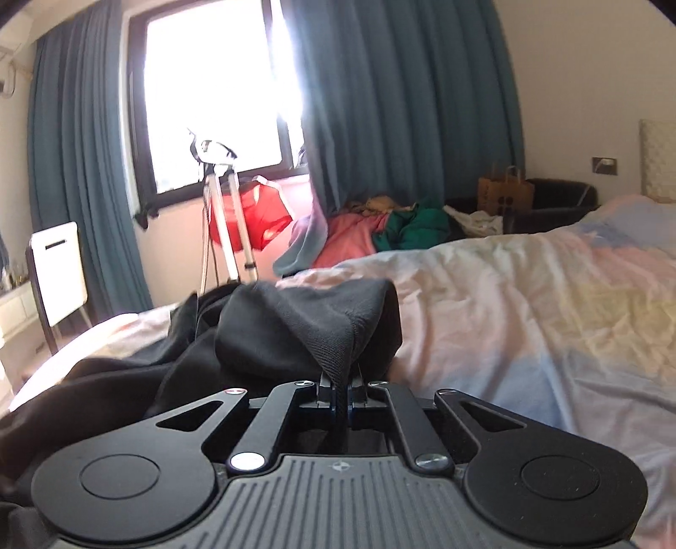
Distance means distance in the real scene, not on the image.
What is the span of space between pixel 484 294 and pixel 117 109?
203.7cm

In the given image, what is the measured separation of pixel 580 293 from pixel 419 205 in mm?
949

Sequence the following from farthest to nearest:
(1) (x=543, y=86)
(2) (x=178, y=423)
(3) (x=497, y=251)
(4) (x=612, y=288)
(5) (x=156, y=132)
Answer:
(5) (x=156, y=132), (1) (x=543, y=86), (3) (x=497, y=251), (4) (x=612, y=288), (2) (x=178, y=423)

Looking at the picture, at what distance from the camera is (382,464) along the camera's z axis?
0.060m

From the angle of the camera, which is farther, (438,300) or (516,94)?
(516,94)

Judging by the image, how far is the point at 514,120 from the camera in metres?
1.445

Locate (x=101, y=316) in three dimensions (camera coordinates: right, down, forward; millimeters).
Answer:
(-1373, 113, 1425)

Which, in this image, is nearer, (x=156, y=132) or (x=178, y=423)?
(x=178, y=423)

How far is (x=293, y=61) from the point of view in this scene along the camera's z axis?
1.242 meters

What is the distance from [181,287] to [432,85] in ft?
5.771

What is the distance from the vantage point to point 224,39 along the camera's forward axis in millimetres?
1380

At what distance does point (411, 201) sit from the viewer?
1587mm

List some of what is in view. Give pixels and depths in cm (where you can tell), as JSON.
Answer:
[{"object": "bed", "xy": [527, 304], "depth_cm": 34.0}, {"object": "window", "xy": [211, 97]}]

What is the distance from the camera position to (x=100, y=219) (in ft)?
4.456

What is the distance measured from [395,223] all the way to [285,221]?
1.505 feet

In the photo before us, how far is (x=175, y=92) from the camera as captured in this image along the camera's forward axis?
4.708ft

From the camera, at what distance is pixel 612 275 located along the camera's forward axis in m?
0.402

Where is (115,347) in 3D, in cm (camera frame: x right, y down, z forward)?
(-35.2, 7.9, 39.7)
